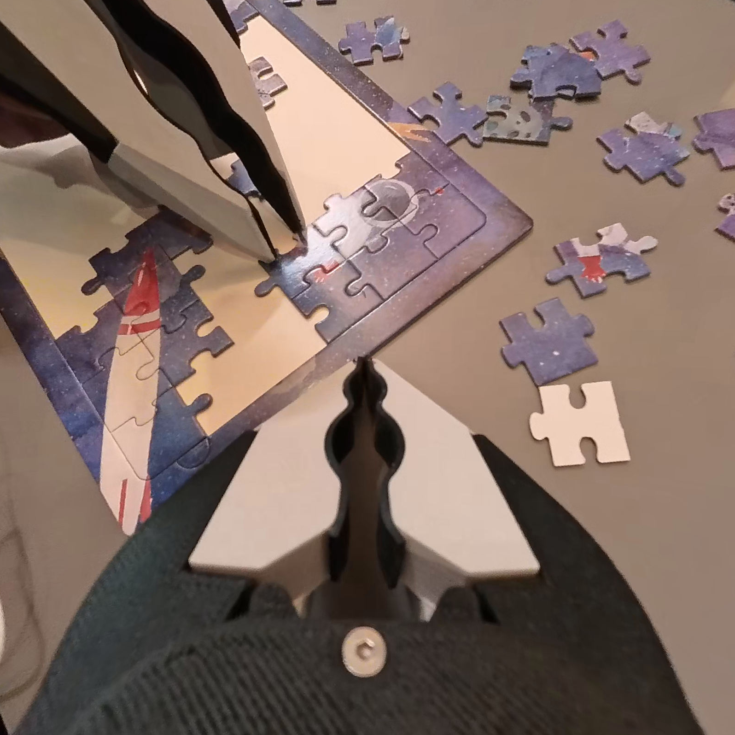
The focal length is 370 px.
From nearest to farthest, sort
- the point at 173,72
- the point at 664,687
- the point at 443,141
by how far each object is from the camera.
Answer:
1. the point at 664,687
2. the point at 173,72
3. the point at 443,141

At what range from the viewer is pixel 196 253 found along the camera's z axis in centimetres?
17.8

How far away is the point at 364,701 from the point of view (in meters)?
0.042

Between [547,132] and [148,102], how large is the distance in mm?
170

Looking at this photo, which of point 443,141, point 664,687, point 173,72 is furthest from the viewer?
point 443,141

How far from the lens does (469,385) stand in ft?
0.489

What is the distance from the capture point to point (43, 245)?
182 millimetres

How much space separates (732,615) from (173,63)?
27.3cm

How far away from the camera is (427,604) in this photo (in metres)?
0.122

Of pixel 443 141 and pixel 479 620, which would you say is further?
pixel 443 141

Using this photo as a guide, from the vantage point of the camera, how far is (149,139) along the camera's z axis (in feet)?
0.415

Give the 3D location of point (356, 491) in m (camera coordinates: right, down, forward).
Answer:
(-0.004, 0.047, 0.136)

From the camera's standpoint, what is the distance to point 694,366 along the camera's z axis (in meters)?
0.146

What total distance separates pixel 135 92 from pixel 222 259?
0.211ft

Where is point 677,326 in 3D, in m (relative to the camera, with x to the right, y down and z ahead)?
(0.126, -0.016, 0.152)

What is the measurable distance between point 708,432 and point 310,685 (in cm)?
16.4

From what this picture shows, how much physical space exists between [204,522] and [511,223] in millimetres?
169

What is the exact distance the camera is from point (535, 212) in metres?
0.174

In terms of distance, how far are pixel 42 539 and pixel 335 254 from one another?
164 millimetres

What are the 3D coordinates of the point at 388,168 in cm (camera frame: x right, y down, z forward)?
(1.0, -9.4, 18.7)

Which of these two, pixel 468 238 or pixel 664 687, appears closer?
pixel 664 687

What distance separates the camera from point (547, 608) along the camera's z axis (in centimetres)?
5.6

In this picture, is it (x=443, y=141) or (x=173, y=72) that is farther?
(x=443, y=141)
